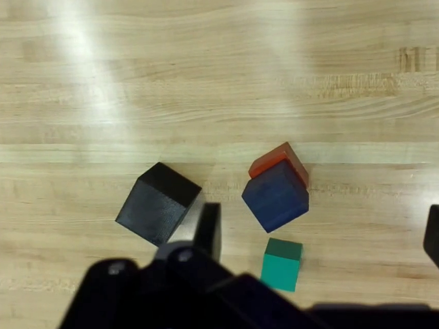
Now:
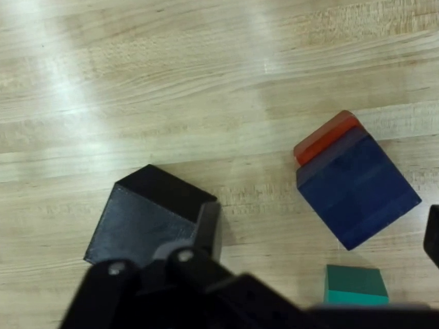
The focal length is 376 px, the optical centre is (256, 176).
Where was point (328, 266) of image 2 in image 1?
[270, 238]
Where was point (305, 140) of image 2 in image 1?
[260, 159]
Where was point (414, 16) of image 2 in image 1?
[335, 88]
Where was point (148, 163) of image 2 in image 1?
[158, 161]
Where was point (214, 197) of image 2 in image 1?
[200, 187]
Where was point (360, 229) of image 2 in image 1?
[273, 222]
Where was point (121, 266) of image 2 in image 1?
on the gripper
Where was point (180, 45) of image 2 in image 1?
[184, 88]
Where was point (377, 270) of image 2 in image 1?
[301, 244]
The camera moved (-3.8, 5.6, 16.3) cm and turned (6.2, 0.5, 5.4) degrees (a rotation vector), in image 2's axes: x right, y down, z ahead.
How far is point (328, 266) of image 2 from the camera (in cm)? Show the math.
Same point in image 1: (270, 238)
Lens distortion: small
Corrected for the turn = (270, 238) rotated by (-6.2, -0.5, -5.4) degrees = (275, 279)
Shift in x = 275 − 328 = -53 px
Pixels from centre = 275 − 256 = 19 px
Depth = (focal length × move right − pixels from centre × move ahead) ÷ shift = (376 × (-3.8) − 19 × 16.3) ÷ (-53) = (-1428.8 − 309.7) ÷ (-53) = -1738.5 ÷ (-53) = 32.8 cm
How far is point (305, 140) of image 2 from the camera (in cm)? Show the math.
Same point in image 1: (260, 159)
Lens distortion: small
Corrected for the turn = (260, 159) rotated by (-6.2, -0.5, -5.4) degrees = (257, 200)
Shift in y = 200 − 140 = 60 px
Pixels from centre = 200 − 176 = 24 px
Depth = (focal length × move down − pixels from centre × move ahead) ÷ shift = (376 × 5.6 − 24 × 16.3) ÷ 60 = (2105.6 − 391.2) ÷ 60 = 1714.4 ÷ 60 = 28.6 cm
